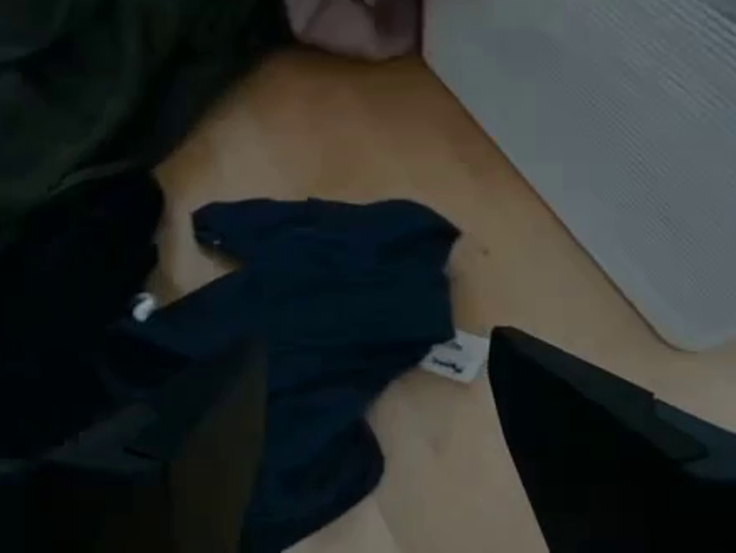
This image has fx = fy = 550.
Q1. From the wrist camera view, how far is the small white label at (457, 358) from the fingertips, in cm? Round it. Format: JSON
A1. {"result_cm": 25}

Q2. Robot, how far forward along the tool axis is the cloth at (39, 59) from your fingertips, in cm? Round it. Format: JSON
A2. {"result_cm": 31}

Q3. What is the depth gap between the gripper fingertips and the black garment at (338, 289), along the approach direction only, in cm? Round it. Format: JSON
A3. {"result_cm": 18}

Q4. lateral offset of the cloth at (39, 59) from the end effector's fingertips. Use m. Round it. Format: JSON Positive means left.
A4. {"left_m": 0.21}

